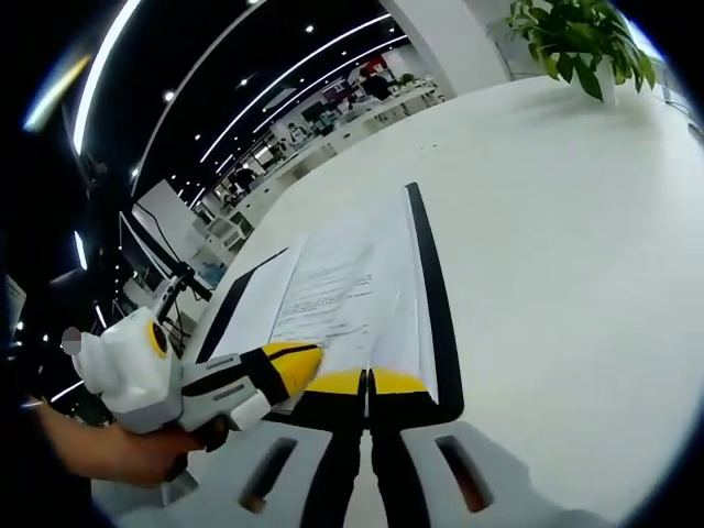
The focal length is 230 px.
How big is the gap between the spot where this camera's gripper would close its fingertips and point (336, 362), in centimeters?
5.8

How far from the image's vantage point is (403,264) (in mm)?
215

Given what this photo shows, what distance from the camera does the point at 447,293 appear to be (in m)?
0.17

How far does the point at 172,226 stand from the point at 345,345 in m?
4.67

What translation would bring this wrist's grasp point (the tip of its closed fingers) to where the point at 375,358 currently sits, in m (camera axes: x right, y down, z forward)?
(0.006, 0.003, 0.034)

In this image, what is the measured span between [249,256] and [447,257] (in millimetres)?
576

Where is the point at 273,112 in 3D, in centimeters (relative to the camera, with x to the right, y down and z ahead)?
(-239.1, -424.9, 494.2)

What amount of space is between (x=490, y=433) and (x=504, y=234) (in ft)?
0.53

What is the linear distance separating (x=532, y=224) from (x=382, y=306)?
15.6 centimetres

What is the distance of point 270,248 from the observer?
536 mm

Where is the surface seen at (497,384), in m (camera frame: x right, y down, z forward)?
(0.081, 0.068, 0.108)

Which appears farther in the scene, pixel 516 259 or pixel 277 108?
pixel 277 108

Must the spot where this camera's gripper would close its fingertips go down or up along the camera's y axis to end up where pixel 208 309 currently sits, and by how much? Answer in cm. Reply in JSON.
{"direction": "down", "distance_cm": 5.2}

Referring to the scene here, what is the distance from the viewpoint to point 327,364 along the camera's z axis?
0.588 ft

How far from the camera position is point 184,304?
62.60 inches

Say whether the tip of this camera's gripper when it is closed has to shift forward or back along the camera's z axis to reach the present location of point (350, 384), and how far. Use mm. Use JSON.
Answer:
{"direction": "back", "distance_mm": 36}

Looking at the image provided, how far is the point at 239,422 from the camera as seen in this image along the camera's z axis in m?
0.11

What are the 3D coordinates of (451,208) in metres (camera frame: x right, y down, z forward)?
(0.103, -0.069, 0.246)

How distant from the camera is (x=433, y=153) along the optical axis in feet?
1.28

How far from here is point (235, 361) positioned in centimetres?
16.5

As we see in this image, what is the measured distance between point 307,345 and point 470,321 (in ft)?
0.44

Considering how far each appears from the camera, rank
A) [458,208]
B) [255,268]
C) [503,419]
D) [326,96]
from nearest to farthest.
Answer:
[503,419] < [458,208] < [255,268] < [326,96]

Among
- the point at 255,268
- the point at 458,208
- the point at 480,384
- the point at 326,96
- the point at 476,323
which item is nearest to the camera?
the point at 480,384

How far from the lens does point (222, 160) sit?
4.67 m

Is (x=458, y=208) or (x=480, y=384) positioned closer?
(x=480, y=384)

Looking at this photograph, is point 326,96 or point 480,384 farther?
point 326,96

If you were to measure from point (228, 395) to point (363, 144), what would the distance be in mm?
915
